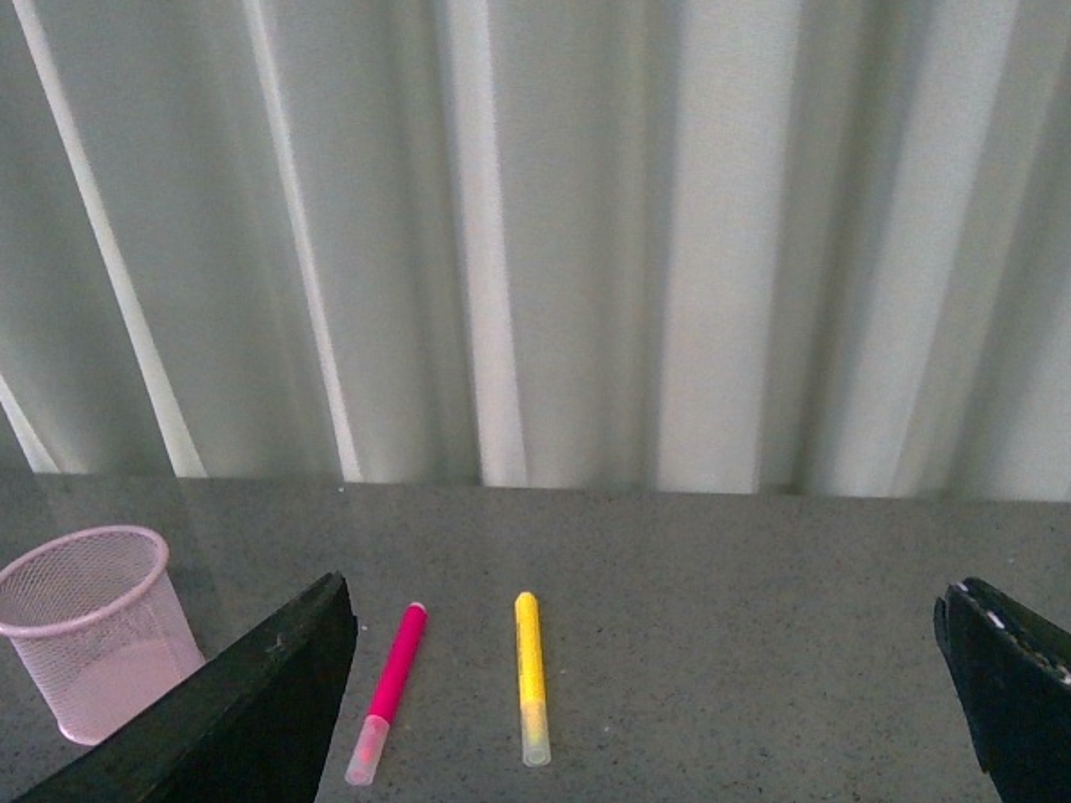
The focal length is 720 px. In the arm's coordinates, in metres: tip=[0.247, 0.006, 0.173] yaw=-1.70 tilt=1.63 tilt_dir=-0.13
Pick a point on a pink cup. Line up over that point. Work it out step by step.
Pink cup: pixel (81, 634)
Spot straight below the gripper: below the image
Offset right in the image ≈ -0.275 m
Offset up in the image ≈ 0.207 m
Image right, in the arm's axes = (cos(yaw), sin(yaw)) = (cos(-1.70), sin(-1.70)) = (-0.129, -0.992)
Image up, in the arm's axes = (-sin(yaw), cos(yaw)) = (0.992, -0.129)
Move = offset right × image right + offset up × image up = -0.275 × (-0.129, -0.992) + 0.207 × (0.992, -0.129) = (0.241, 0.246) m
Target = tip + move = (0.247, 0.006) + (0.241, 0.246) = (0.488, 0.252) m
Length of the move = √(0.241² + 0.246²) = 0.344 m
Lined up before moving (within 0.02 m)? 0.344 ≥ 0.02, so no
